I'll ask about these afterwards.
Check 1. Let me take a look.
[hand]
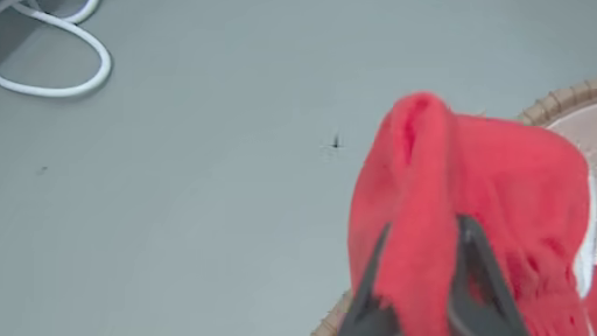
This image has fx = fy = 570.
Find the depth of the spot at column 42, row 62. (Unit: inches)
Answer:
23.1 in
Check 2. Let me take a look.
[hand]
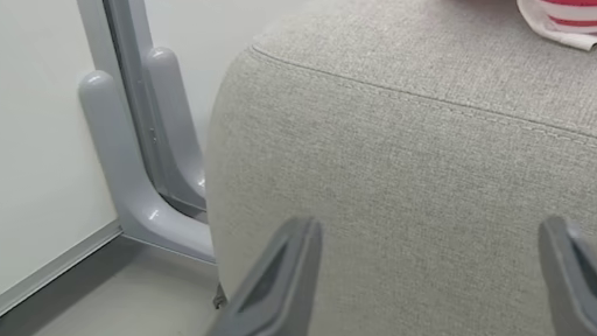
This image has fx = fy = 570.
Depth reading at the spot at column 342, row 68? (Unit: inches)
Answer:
14.0 in
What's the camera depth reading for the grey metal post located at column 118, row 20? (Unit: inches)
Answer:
25.6 in
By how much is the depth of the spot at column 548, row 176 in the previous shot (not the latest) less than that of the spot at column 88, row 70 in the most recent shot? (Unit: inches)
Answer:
20.6 in
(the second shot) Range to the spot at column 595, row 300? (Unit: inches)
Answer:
2.8 in
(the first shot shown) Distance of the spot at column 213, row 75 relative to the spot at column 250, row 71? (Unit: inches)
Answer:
1.3 in
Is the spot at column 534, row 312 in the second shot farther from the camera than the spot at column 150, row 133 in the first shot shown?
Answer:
nope
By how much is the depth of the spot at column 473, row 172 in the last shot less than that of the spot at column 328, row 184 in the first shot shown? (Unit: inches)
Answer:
5.8 in
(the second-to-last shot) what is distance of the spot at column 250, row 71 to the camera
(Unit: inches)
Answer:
19.8 in
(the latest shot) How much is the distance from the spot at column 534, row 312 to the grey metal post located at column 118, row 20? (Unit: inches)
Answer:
20.7 in
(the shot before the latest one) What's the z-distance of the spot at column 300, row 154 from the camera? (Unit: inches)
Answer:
18.0 in
